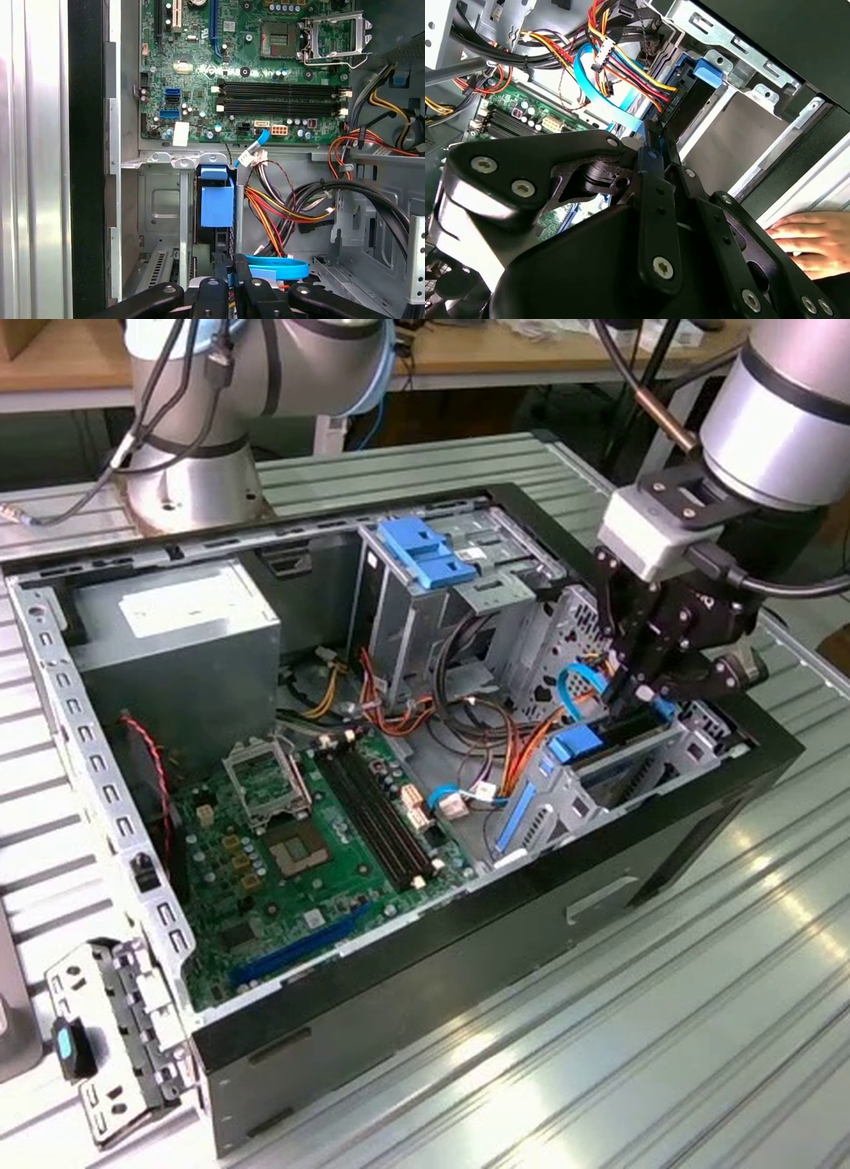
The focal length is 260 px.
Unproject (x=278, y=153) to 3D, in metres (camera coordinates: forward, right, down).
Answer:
(0.320, 0.079, -0.011)

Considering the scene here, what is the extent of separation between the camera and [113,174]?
155 millimetres

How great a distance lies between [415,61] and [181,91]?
260mm

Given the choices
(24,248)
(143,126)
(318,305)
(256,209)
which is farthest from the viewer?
(24,248)

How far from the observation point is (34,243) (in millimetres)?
321

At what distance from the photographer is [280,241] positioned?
25.7cm

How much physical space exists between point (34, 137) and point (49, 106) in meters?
0.04

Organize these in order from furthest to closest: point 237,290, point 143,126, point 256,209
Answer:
point 143,126 → point 256,209 → point 237,290

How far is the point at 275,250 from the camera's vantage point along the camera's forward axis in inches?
10.19

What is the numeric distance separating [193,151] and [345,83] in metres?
0.20

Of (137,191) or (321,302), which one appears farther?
(137,191)

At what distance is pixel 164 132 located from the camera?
0.30m

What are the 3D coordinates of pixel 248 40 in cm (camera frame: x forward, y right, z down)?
(29.8, 4.1, -13.9)

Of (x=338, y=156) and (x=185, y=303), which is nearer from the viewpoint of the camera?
(x=185, y=303)

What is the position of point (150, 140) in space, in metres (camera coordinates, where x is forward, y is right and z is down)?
(0.307, -0.073, -0.027)

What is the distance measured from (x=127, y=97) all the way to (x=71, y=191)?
0.14 meters

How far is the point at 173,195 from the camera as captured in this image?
322 millimetres

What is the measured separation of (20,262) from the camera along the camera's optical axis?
12.65 inches

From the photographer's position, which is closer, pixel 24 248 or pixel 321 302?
pixel 321 302

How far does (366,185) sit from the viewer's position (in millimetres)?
249

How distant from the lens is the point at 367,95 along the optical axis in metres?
0.30

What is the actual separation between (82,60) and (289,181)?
25.4 cm

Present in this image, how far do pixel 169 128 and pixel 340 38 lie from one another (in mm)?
227
